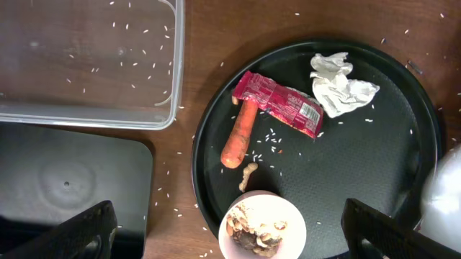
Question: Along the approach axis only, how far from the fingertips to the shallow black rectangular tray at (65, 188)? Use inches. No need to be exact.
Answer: 8 inches

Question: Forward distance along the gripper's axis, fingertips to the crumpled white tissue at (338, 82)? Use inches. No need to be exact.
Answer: 9 inches

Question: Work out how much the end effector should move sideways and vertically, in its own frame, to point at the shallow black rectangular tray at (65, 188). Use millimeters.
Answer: left by 249 millimeters, down by 159 millimeters

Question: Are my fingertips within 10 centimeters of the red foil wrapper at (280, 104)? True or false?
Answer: false

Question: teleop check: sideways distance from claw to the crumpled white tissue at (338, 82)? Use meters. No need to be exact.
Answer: right by 0.14 meters

